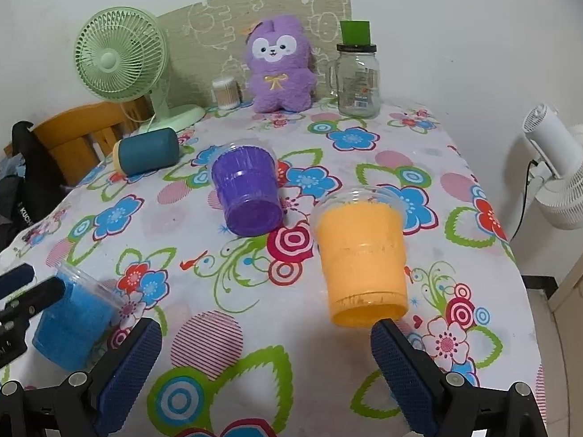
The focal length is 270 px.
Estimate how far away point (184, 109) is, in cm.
59.3
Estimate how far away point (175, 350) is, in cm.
19.8
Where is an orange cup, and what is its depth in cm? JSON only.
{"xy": [357, 225], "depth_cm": 17.0}
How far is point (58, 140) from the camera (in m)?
0.751
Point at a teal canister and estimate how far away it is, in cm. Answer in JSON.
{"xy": [150, 150], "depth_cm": 39.5}
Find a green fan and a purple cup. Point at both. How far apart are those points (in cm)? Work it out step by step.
Green fan: at (120, 46), depth ~ 35.4 cm
Purple cup: at (244, 177), depth ~ 24.7 cm
Gap in the image plane ~ 39.5 cm
Depth gap = 35.4 - 24.7 = 10.7 cm
Total distance = sqrt(gap in the image plane**2 + depth gap**2) = sqrt(39.5**2 + 10.7**2) = 40.9 cm
